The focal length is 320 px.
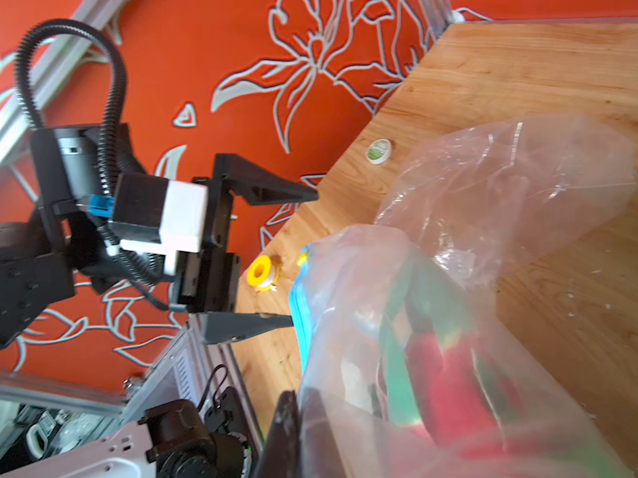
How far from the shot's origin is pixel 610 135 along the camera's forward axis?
38.1 cm

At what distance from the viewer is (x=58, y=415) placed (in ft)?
2.61

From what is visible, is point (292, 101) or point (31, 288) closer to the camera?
point (31, 288)

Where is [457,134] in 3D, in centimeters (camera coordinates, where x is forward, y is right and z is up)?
(50.0, 21.1, 15.1)

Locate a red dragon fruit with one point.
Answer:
(456, 378)

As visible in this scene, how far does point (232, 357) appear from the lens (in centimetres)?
56.8

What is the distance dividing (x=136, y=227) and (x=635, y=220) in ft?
1.47

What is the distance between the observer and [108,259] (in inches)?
9.45

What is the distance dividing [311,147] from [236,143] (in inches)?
6.30

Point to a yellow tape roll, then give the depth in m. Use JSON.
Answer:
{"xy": [261, 272], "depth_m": 0.605}

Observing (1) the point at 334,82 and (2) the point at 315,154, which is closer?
(1) the point at 334,82

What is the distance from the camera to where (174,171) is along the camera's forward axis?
21.37 inches

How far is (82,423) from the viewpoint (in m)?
0.71

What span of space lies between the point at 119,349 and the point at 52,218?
0.52m

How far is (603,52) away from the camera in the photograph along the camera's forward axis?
0.43 meters

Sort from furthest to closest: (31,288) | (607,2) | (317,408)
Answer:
(607,2) > (31,288) > (317,408)

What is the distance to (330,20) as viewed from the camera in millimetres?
563

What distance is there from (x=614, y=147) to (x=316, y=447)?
1.532 ft

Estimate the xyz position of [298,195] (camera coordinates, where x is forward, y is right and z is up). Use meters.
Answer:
(0.280, -0.020, 0.036)
